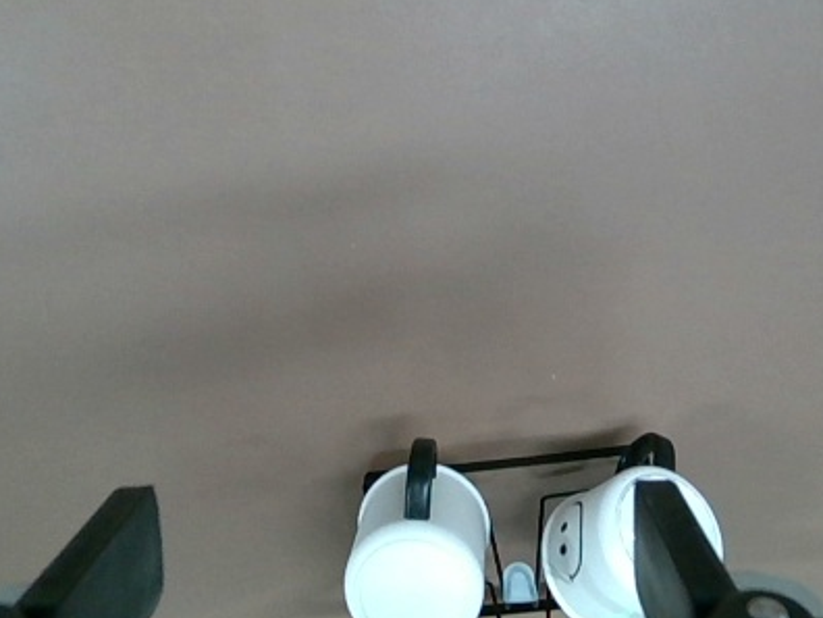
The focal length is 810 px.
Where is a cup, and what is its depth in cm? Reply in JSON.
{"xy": [420, 542], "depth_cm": 48.8}
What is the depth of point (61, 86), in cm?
59.0
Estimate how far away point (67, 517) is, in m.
0.656
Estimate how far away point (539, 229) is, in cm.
60.2
